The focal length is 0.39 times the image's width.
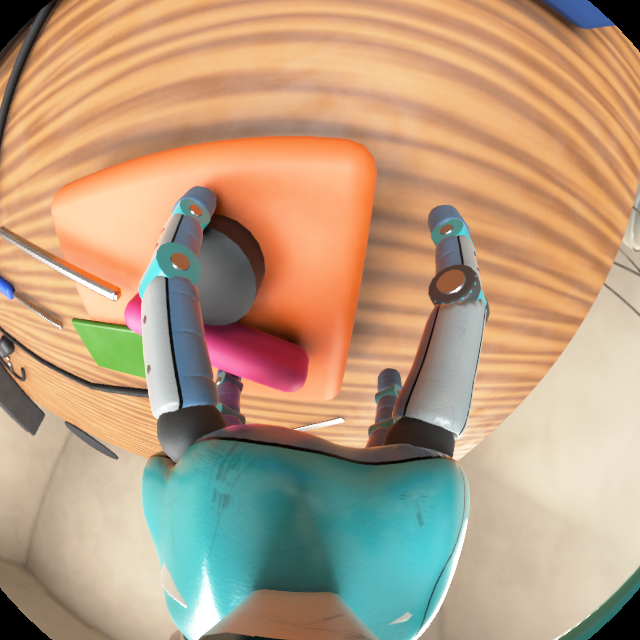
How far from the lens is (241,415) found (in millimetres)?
118

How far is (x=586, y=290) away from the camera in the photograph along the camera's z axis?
6.41 inches

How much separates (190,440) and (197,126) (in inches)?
6.75

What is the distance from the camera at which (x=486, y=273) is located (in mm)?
168

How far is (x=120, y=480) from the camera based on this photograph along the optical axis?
67.65 inches

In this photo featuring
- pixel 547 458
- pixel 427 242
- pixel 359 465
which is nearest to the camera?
pixel 359 465

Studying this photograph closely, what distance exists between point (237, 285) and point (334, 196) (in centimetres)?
5.5

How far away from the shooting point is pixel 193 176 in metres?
0.09

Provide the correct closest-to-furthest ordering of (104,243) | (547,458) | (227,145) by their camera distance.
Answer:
(227,145), (104,243), (547,458)

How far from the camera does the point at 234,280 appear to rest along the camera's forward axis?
0.10m

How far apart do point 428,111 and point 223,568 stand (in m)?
0.19

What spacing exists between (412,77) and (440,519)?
187 mm

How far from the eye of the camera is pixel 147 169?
85 mm

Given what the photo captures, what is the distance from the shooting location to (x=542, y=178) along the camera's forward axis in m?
0.11

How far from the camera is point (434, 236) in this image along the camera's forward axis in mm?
80

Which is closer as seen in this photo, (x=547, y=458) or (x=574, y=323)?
(x=574, y=323)

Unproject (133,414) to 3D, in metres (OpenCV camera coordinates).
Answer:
(-0.367, 0.186, 0.376)

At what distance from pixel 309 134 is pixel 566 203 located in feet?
0.68

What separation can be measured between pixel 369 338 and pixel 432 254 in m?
0.09

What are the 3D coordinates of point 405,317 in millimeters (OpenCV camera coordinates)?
(71, -2, 200)

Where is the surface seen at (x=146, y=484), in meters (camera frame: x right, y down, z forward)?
(-0.040, 0.038, 0.039)

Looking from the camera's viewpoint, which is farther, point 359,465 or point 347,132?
point 347,132
